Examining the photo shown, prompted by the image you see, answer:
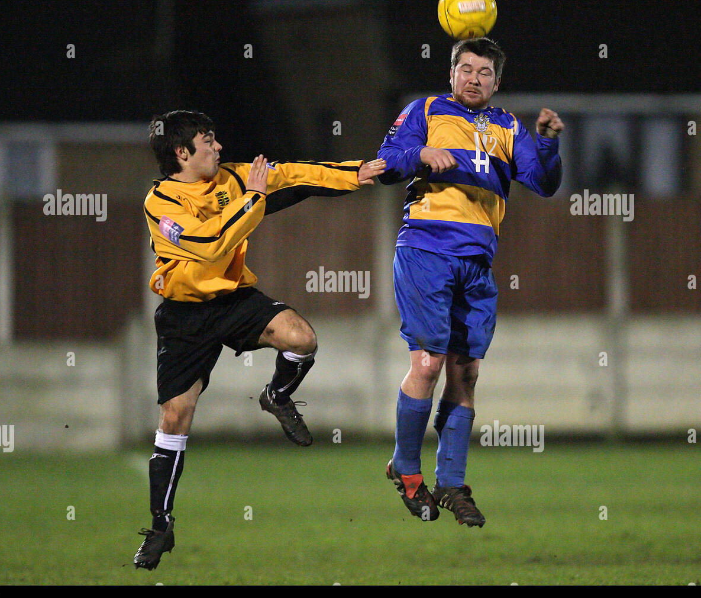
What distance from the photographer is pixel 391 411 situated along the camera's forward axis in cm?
3215

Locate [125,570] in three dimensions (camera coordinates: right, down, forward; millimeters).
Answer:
(-1678, 2020, 17419)

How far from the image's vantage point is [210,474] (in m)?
28.1

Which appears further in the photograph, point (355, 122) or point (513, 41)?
point (355, 122)

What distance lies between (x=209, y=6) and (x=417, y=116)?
91.1 ft

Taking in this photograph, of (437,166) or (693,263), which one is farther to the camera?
(693,263)

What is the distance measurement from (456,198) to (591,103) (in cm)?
3230

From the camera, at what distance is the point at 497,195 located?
1203 cm

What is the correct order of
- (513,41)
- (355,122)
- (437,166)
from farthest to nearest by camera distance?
(355,122) → (513,41) → (437,166)

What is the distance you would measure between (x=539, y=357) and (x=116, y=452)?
19.6ft

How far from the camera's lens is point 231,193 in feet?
39.4

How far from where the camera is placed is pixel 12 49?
5139 cm

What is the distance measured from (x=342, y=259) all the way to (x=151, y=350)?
383cm

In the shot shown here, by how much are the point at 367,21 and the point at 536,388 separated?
13.4 m

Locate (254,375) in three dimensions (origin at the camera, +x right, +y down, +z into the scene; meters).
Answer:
(-1.31, 1.03, 31.71)

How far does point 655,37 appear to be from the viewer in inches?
1138

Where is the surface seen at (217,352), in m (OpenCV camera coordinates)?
(-0.68, 0.27, 11.90)

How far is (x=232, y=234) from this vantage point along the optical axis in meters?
11.2

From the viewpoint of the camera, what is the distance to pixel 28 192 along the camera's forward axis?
163ft

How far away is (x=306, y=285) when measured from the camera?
110 ft

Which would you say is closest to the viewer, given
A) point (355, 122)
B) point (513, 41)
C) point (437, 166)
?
point (437, 166)

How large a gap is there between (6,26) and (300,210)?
20.1 metres

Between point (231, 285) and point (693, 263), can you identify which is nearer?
point (231, 285)
